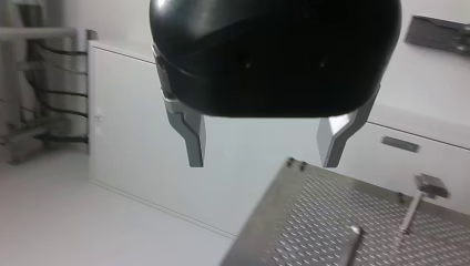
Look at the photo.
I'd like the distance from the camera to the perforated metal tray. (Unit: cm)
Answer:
59.0 centimetres
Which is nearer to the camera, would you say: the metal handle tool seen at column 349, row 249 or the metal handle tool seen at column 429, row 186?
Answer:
The metal handle tool seen at column 349, row 249
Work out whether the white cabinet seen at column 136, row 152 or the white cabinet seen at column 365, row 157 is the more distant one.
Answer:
The white cabinet seen at column 136, row 152
